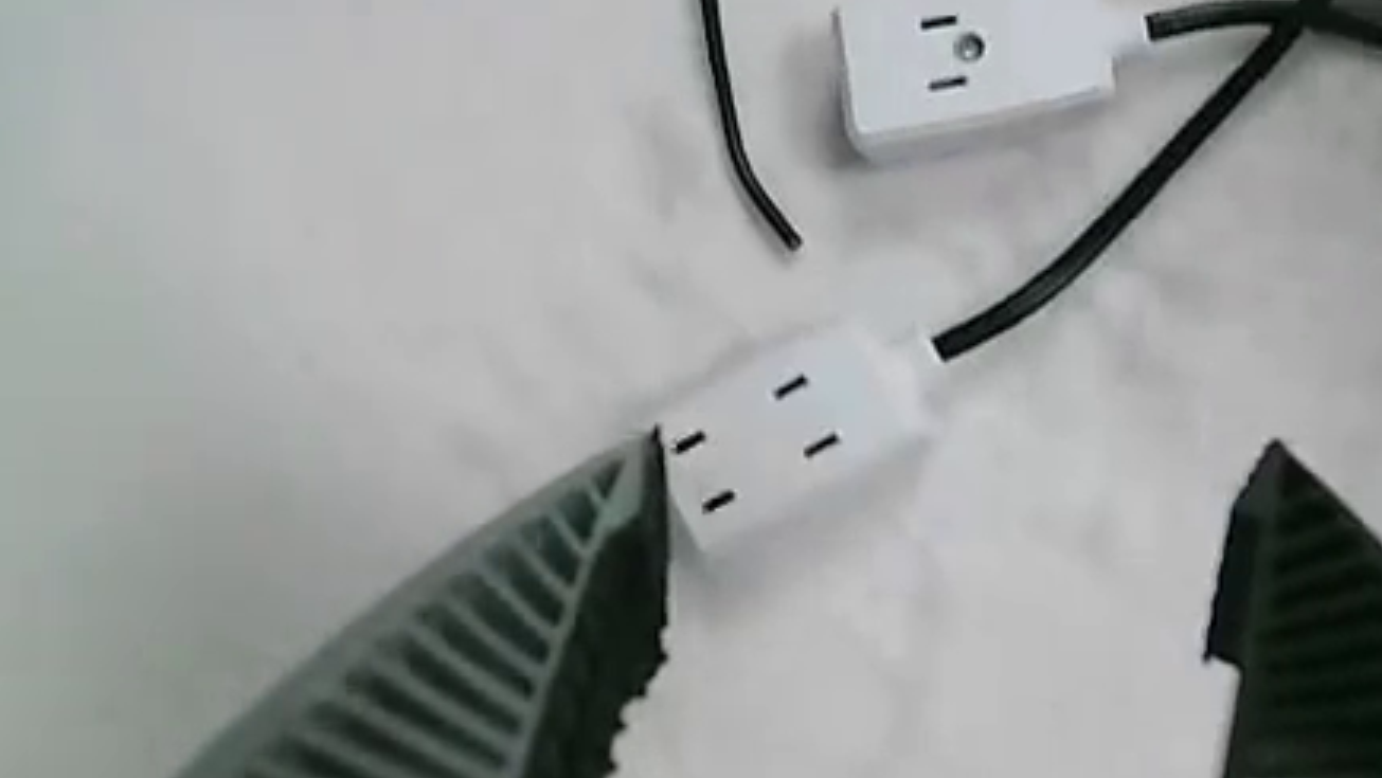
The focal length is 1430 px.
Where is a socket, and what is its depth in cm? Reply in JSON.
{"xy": [799, 439], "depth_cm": 27.9}
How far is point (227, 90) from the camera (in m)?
0.34
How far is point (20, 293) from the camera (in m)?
0.34
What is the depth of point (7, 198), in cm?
34.9
